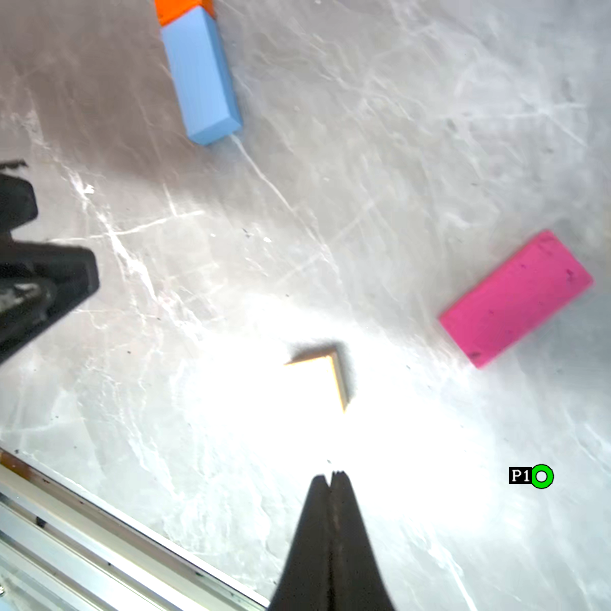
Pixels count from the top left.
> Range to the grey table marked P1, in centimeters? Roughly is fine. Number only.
17
